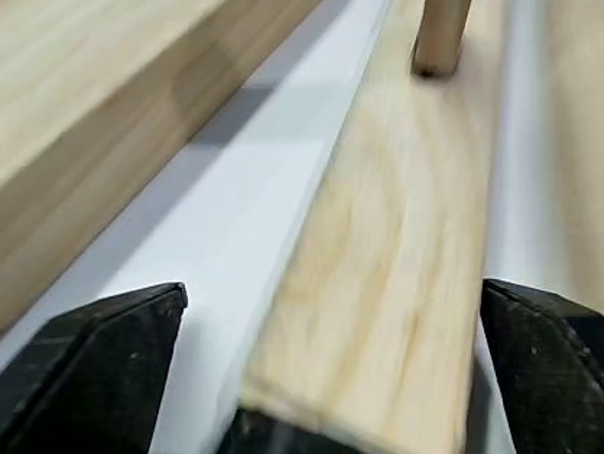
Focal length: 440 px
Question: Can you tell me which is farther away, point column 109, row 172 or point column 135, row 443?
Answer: Point column 109, row 172.

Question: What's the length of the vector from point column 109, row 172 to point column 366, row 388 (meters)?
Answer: Roughly 0.090 meters.

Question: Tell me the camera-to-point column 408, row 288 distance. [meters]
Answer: Roughly 0.088 meters.

